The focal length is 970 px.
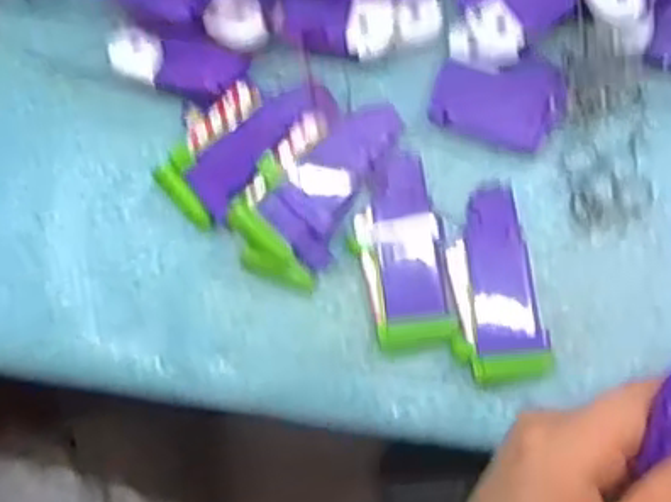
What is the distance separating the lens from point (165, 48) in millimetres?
472

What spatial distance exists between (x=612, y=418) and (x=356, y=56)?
220 mm

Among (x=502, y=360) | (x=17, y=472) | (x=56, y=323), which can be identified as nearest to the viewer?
(x=502, y=360)

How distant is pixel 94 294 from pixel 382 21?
193mm

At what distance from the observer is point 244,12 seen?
46.7 centimetres

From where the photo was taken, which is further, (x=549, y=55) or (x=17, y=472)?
(x=17, y=472)

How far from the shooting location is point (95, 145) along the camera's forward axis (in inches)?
19.62

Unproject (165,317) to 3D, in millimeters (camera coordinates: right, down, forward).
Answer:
(-82, 33, 480)

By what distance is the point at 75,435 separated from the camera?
3.319 ft

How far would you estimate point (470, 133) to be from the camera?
46.2cm

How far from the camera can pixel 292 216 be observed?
1.494 feet

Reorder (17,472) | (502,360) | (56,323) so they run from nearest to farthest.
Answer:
(502,360) → (56,323) → (17,472)

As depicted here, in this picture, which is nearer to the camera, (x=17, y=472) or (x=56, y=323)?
(x=56, y=323)

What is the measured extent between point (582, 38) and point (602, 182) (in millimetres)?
68

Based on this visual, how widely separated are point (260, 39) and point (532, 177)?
146mm

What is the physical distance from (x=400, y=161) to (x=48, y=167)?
0.179m

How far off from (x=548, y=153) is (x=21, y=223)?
0.864ft

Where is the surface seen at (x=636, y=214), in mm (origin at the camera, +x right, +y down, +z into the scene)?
(141, -17, 448)

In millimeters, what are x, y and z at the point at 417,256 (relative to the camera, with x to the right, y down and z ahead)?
(39, 3, 456)

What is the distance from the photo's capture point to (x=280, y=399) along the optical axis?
0.466 m

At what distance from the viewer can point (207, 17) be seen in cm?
46.6

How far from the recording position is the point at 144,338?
480mm

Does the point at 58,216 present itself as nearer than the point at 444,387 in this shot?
No
